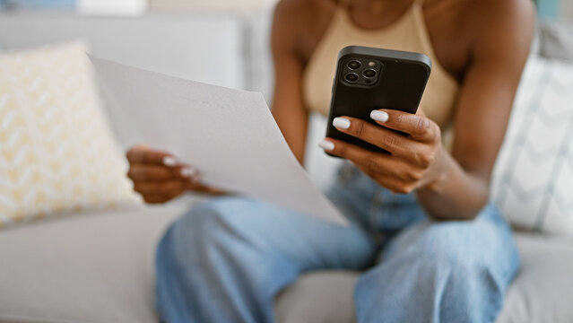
**If I'm looking through this camera, how far away is the smartphone camera module seen at (360, 71)? Reply in plain English.**
From where the picture was taken, the smartphone camera module seen at (360, 71) is about 603 mm away.

**How much distance separates the camera from pixel (485, 82)? Reply in plain English.**
Measured from the camera, pixel (485, 82) is 798 mm away.

**Which object has the greater depth, the document page seen at (214, 135) or the black smartphone seen at (375, 85)? Reply in plain English.**
Of the document page seen at (214, 135) and the black smartphone seen at (375, 85), the one farther from the camera is the document page.

**So how far away from us is pixel (493, 16) in this picture? Reply in plain English.**
Relative to the camera, pixel (493, 16) sits at a depth of 781 mm.

**For this photo, is pixel (386, 130) or pixel (481, 170) closer to the camera? Reply in plain English.**
Depth-wise, of pixel (386, 130) and pixel (481, 170), the nearer is pixel (386, 130).

**Estimate the true distance between the black smartphone seen at (375, 85) and the document page seen at (214, 135). Reply in plain English.**
As the crow flies, the black smartphone seen at (375, 85) to the document page seen at (214, 135) is 178 mm.

**Checking: how far is the smartphone camera module seen at (360, 71) from pixel (481, 170)? Reply in plain English.**
Measured point to point, the smartphone camera module seen at (360, 71) and pixel (481, 170) are 272 mm apart.

